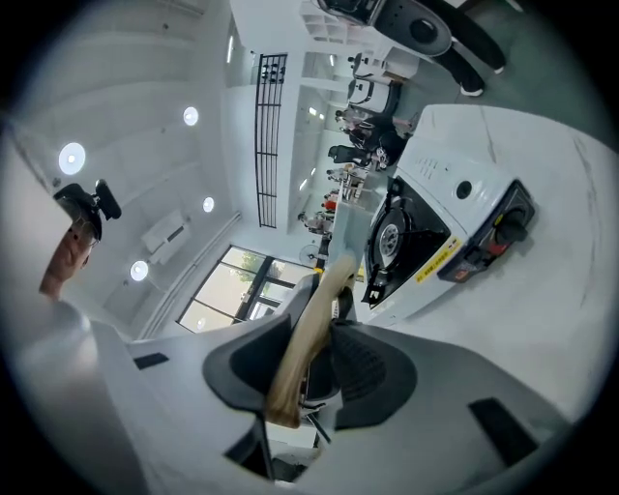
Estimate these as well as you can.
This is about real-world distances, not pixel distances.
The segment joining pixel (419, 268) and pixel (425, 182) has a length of 13.2 cm.
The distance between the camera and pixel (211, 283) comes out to 446.8 cm.
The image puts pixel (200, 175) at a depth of 394.2 cm.
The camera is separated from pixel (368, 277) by 33.5 cm.
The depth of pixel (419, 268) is 17.4 cm.
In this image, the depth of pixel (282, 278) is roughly 507.6 cm.
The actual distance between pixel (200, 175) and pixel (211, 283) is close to 373.3 cm.
